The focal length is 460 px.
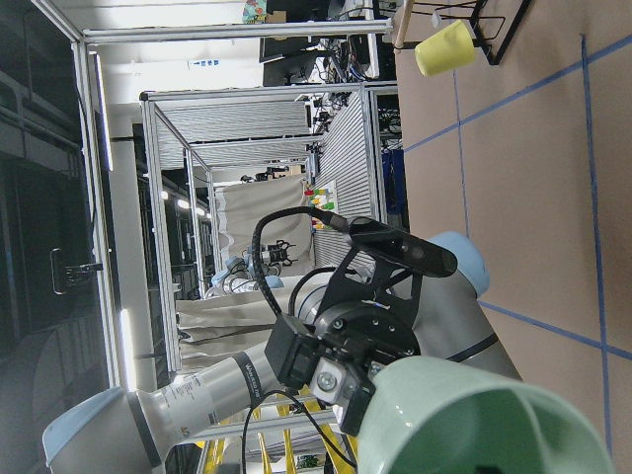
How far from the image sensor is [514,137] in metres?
0.82

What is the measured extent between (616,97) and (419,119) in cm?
71.1

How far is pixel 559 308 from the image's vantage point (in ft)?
2.44

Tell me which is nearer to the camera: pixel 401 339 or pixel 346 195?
pixel 401 339

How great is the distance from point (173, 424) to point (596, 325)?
1.981ft

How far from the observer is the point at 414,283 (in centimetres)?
37.3

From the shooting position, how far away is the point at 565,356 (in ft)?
2.44

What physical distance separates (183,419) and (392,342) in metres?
0.38

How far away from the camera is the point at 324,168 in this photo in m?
3.17

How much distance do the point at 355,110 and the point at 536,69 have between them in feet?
4.91

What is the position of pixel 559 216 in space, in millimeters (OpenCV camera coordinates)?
(382, -30, 719)

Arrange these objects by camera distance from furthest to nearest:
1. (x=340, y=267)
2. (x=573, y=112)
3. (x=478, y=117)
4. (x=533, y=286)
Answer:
(x=478, y=117), (x=533, y=286), (x=573, y=112), (x=340, y=267)

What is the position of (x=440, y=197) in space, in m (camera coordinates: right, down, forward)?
(0.319, -0.097, 1.178)

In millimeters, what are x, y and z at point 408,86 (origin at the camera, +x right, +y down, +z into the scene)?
(264, -432, 1321)

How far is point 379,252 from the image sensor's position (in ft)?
1.17

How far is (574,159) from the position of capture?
2.206 ft

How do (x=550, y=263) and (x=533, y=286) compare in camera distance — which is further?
(x=533, y=286)

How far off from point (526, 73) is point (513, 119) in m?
0.08

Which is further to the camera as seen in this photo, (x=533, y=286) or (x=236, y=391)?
(x=533, y=286)

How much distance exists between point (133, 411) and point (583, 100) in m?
0.73

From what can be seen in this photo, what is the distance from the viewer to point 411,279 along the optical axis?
0.39m

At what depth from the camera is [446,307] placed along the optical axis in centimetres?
42.1

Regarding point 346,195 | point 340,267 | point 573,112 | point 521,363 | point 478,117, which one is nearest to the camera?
point 340,267
